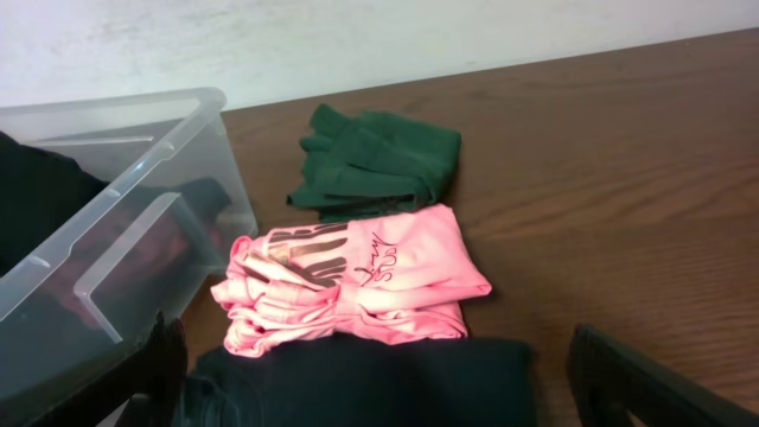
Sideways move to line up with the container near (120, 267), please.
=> left: 6.2 in
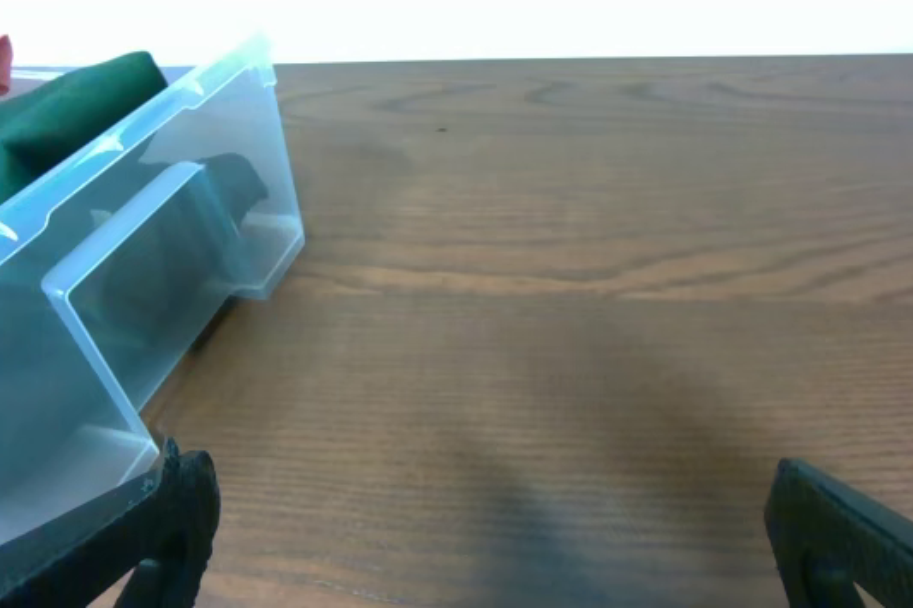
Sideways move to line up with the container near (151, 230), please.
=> left: 6.1 in
